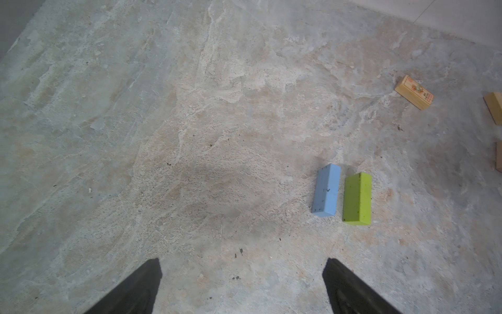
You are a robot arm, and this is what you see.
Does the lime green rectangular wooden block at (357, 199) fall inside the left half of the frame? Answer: No.
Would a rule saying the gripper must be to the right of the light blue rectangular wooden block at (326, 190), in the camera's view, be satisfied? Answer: No.
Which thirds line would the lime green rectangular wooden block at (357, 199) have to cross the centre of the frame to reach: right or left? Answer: Left.
